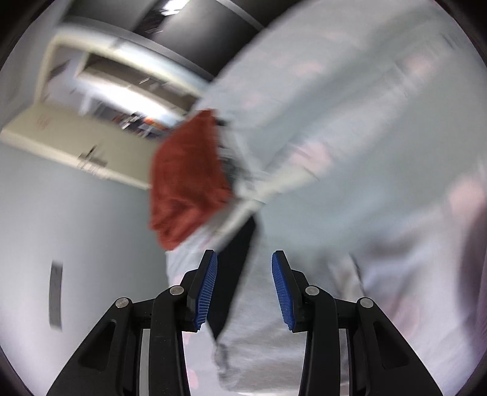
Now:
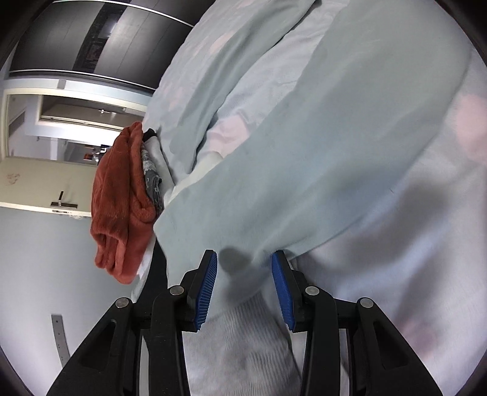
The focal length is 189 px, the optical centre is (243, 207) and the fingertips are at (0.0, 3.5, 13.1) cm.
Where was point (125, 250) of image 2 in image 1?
[195, 220]
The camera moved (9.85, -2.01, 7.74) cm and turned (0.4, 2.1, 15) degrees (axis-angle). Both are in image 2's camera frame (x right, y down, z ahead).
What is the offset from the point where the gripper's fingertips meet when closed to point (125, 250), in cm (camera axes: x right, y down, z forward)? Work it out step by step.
In image 1: (195, 220)
Lens distortion: too large to triangulate
Depth: about 26.2 cm
Right of the camera: about -19.6 cm
Down from the camera: about 7.1 cm
Offset = (right, down, depth) - fingertips = (-19.6, 7.1, 26.2) - (0.0, 3.5, 13.1) = (-19.6, 3.6, 13.1) cm
Between the fingers? no
